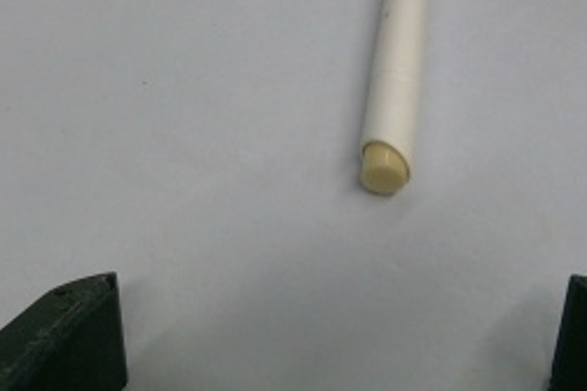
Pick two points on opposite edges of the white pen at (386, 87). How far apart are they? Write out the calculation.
True span ~ 1.4 cm
Opposite edges: (367, 85), (420, 91)
Span in the image = sqrt((420 - 367)**2 + (91 - 85)**2) = 53 px
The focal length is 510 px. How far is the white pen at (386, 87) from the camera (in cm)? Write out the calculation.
Distance from the camera = focal length * true span / span in the image = 510 * 1.4 / 53 = 13.5 cm
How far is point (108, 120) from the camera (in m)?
0.134
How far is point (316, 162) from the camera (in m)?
0.128
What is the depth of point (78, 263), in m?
0.117
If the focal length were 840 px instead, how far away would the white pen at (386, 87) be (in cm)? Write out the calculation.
Distance from the camera = focal length * true span / span in the image = 840 * 1.4 / 53 = 22.2 cm
